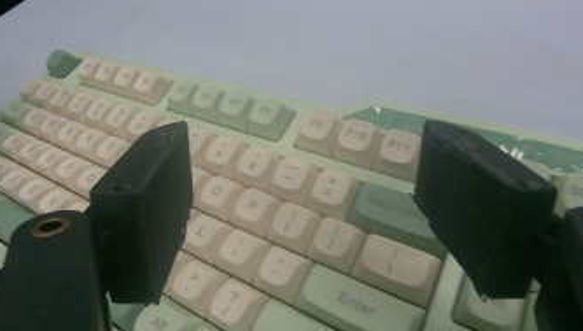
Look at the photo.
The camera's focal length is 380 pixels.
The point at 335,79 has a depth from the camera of 249 mm.
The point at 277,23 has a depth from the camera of 305 mm.
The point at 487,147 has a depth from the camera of 83 mm.
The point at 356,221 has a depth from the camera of 150 mm.
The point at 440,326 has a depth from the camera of 127 mm.
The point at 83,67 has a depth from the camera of 246 mm.
